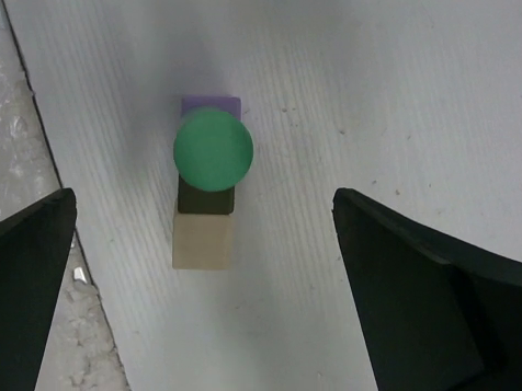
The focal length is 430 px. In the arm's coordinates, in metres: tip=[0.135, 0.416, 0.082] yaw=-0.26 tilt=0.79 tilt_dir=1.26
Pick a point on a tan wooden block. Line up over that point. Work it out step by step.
Tan wooden block: pixel (203, 241)
Where the gripper would land: (206, 184)
Gap right in the image: about 0.000 m
Gap up in the image: about -0.041 m
Image right, in the arm's axes = (cos(yaw), sin(yaw)) = (cos(-0.26), sin(-0.26)) = (0.966, -0.257)
Image up, in the arm's axes = (-sin(yaw), cos(yaw)) = (0.257, 0.966)
Move = gap right * image right + gap up * image up = 0.000 * (0.966, -0.257) + (-0.041) * (0.257, 0.966) = (-0.011, -0.040) m
New position = tip + move = (0.135, 0.416) + (-0.011, -0.040) = (0.124, 0.376) m
Distance to move = sqrt((-0.011)^2 + (-0.040)^2) = 0.041 m
Already lined up (within 0.02 m)? 0.041 >= 0.02, so no
